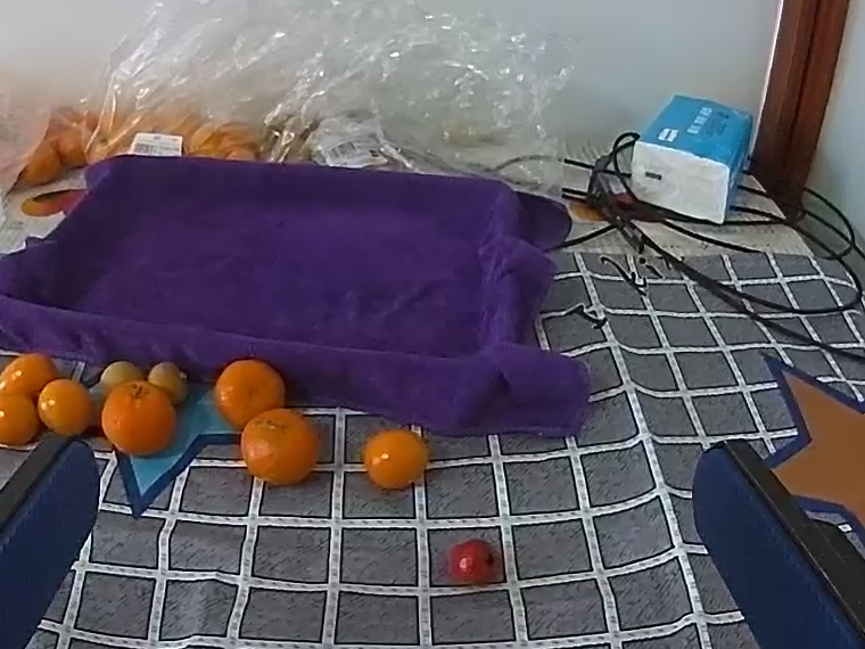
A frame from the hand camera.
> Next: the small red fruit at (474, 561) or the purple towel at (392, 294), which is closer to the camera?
The small red fruit
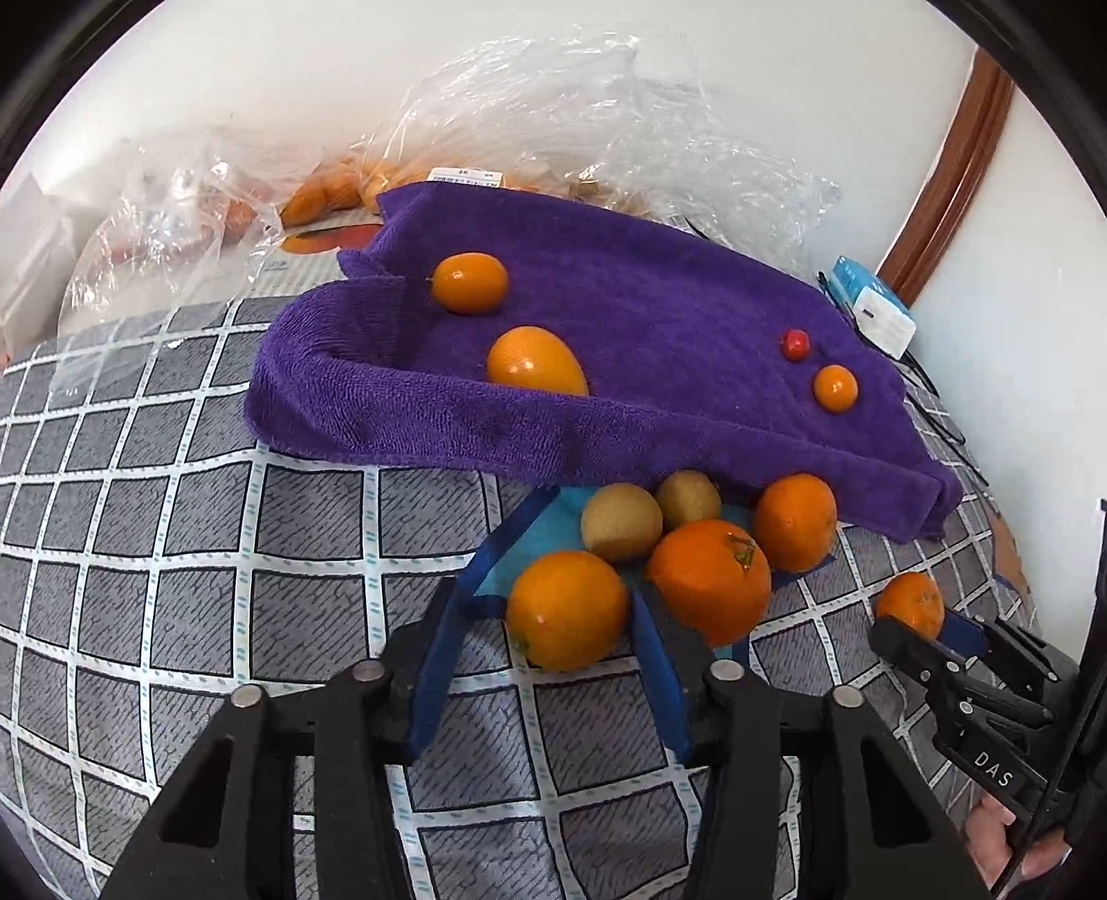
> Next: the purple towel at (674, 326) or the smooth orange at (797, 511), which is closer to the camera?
The smooth orange
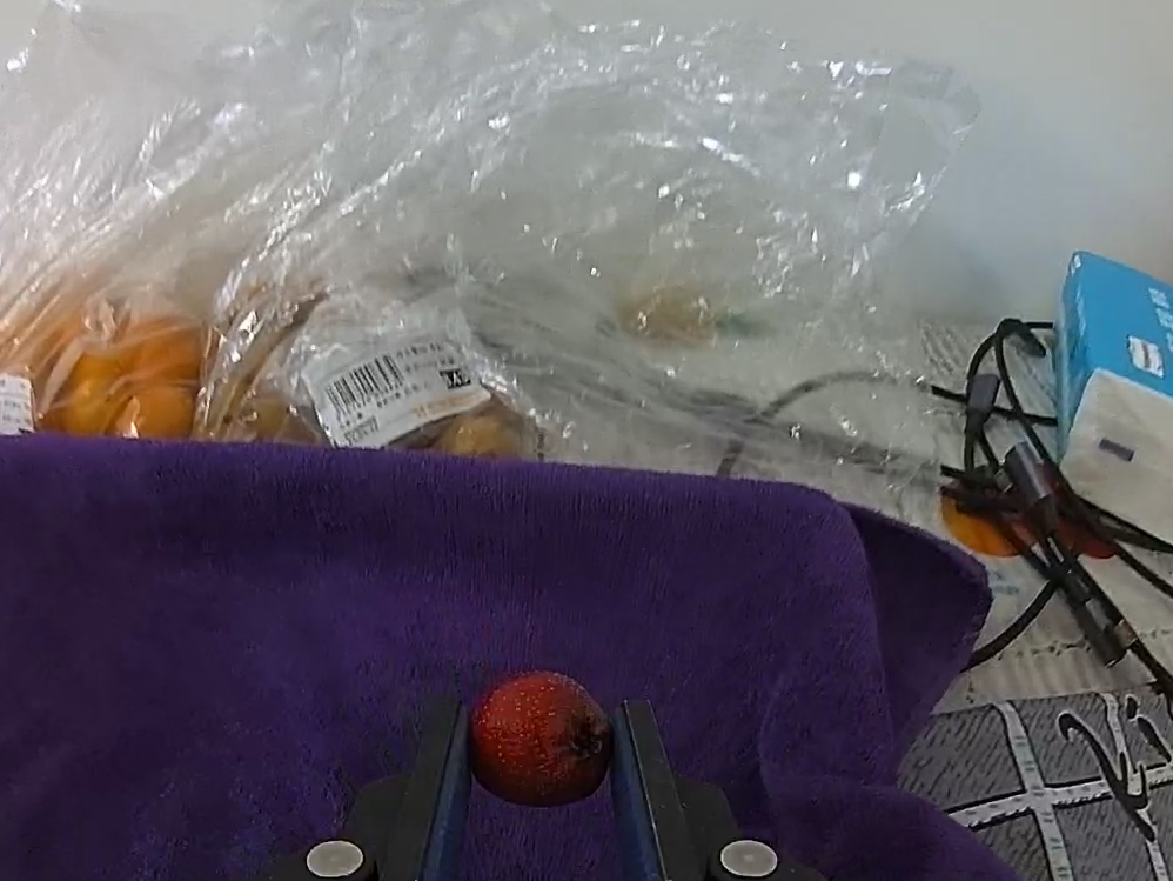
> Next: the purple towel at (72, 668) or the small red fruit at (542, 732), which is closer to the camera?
The small red fruit
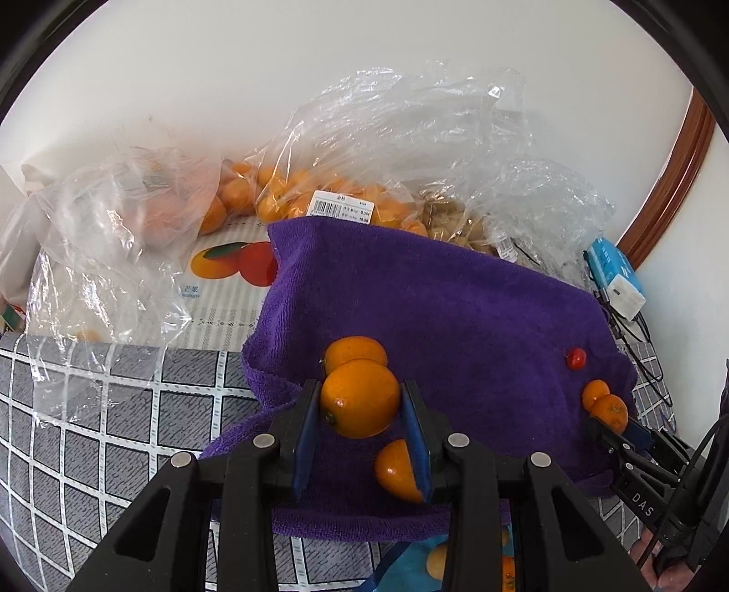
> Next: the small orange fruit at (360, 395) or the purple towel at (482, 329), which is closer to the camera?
The small orange fruit
